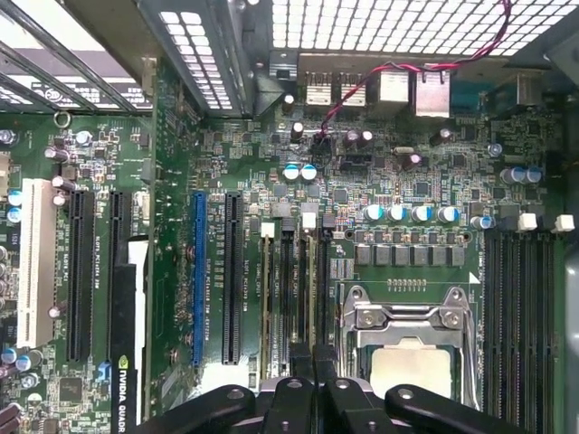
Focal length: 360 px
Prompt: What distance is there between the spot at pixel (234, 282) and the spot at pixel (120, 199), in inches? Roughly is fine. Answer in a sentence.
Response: Between the spot at pixel (234, 282) and the spot at pixel (120, 199), the distance is 3 inches.

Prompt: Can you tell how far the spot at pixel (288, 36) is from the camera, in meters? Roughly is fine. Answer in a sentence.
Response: The z-distance from the camera to the spot at pixel (288, 36) is 0.15 meters.

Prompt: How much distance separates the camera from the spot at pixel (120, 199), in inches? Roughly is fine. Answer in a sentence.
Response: From where the picture was taken, the spot at pixel (120, 199) is about 7 inches away.

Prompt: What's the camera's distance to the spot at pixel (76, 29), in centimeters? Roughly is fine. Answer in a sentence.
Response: The distance from the camera to the spot at pixel (76, 29) is 11 centimeters.

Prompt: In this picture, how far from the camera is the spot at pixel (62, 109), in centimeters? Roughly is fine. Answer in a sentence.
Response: The depth of the spot at pixel (62, 109) is 19 centimeters.

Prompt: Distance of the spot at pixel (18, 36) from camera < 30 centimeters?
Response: yes

